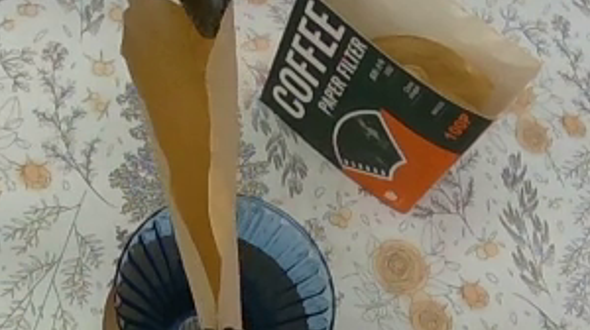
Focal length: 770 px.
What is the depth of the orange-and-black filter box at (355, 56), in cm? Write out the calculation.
True size: about 13.0 cm
Endpoints: (291, 11), (475, 142)
Apparent size = sqrt((475 - 291)^2 + (142 - 11)^2) = 226 px
Distance from the camera = focal length * true size / apparent size = 770 * 13.0 / 226 = 44.3 cm
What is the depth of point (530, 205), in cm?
55.8
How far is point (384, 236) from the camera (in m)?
0.528
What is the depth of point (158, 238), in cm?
34.4
